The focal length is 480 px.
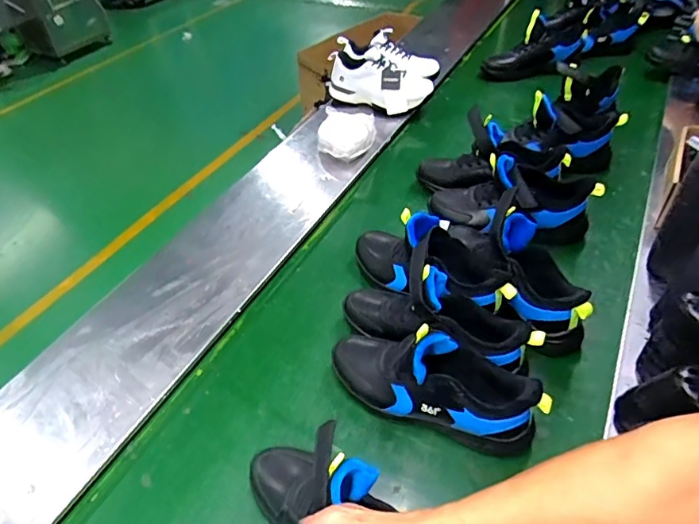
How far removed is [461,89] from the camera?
1.485 metres

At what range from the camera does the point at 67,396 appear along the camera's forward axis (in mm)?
716

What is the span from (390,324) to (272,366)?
0.208 meters

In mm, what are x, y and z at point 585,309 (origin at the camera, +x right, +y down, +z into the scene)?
(339, 68, 729)

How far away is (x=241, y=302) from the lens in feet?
2.834

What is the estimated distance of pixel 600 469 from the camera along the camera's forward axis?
0.352 metres

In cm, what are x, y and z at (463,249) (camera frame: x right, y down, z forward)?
(18.7, -2.1, 82.1)

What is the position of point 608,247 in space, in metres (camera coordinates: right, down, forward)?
(0.479, -0.028, 0.942)

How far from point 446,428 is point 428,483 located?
0.248ft

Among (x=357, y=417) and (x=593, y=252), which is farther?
(x=593, y=252)

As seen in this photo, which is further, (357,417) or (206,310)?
(206,310)

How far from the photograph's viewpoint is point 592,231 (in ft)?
3.168

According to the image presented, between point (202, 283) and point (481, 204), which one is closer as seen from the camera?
point (202, 283)

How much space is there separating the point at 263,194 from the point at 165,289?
349 millimetres

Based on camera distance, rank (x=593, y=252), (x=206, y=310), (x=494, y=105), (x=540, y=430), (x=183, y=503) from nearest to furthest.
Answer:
(x=183, y=503) < (x=540, y=430) < (x=206, y=310) < (x=593, y=252) < (x=494, y=105)

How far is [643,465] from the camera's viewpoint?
1.105 feet

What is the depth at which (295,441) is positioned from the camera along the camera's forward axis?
0.697 m

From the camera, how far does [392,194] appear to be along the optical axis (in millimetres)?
1214

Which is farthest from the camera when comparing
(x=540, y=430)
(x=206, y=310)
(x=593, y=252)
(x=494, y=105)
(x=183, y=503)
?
(x=494, y=105)

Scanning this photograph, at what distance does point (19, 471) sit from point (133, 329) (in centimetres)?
26.2

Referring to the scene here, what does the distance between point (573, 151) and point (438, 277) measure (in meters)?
0.578

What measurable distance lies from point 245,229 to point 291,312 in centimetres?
24.4

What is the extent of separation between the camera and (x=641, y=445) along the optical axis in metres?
0.345
